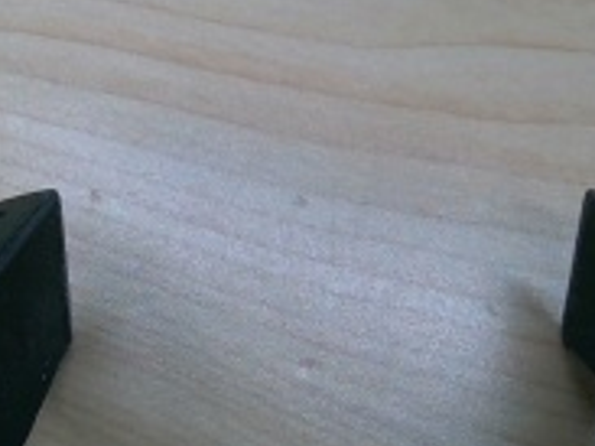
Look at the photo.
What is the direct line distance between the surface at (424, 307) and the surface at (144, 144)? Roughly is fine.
2 inches

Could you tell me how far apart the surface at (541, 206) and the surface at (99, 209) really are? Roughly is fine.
3 inches

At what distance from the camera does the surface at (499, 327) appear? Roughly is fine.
4 inches

